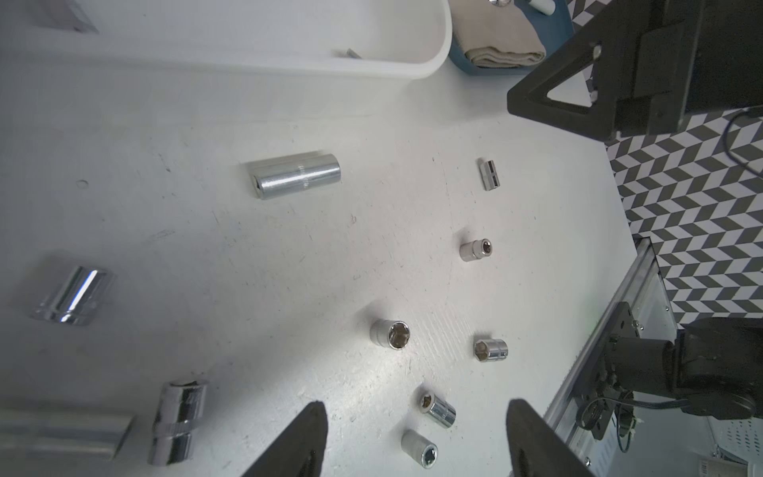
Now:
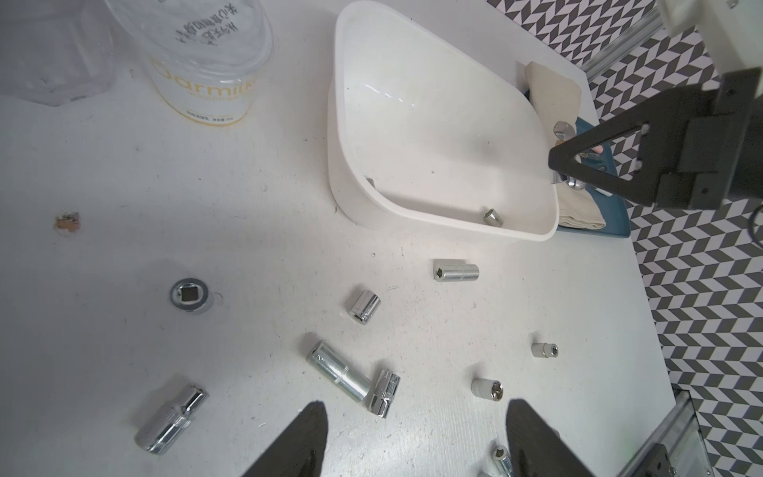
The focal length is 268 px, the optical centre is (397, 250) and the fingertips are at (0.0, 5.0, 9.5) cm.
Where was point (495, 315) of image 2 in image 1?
[394, 224]
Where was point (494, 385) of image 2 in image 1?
[398, 330]
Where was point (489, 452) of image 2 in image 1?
[414, 404]
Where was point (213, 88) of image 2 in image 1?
out of view
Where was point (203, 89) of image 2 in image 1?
out of view
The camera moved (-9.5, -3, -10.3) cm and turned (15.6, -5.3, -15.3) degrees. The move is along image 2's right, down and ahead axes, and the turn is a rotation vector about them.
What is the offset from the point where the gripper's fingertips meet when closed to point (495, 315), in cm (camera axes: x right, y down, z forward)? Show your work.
In image 1: (394, 224)
Lens distortion: small
With the camera's turn undone = (394, 224) rotated by (-15.6, 5.3, 15.3) degrees = (416, 300)
Parallax in x = 416 − 495 = -79 px
Pixels from centre = 416 − 397 = 19 px
Depth = (focal length × move right − pixels from centre × move ahead) ÷ parallax = (268 × (-9.5) − 19 × (-10.3)) ÷ (-79) = (-2546 − (-195.7)) ÷ (-79) = -2350.3 ÷ (-79) = 29.8 cm
Right of the camera ≈ 10.8 cm
Down from the camera ≈ 6.7 cm
From the fingertips = (right, down, depth) − fingertips = (10.8, 6.7, 29.8) − (0.0, 5.0, 9.5) = (10.8, 1.7, 20.3) cm
Is that point where the fingertips would close? no
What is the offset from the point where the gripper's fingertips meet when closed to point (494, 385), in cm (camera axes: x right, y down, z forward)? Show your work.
In image 1: (398, 330)
Lens distortion: small
With the camera's turn undone = (398, 330) rotated by (-15.6, 5.3, 15.3) degrees = (390, 419)
Parallax in x = 390 − 494 = -104 px
Pixels from centre = 390 − 397 = -7 px
Depth = (focal length × move right − pixels from centre × move ahead) ÷ parallax = (268 × (-9.5) − (-7) × (-10.3)) ÷ (-104) = (-2546 − 72.1) ÷ (-104) = -2618.1 ÷ (-104) = 25.2 cm
Right of the camera ≈ 9.1 cm
Down from the camera ≈ 11.9 cm
From the fingertips = (right, down, depth) − fingertips = (9.1, 11.9, 25.2) − (0.0, 5.0, 9.5) = (9.1, 6.9, 15.7) cm
Is that point where the fingertips would close? no
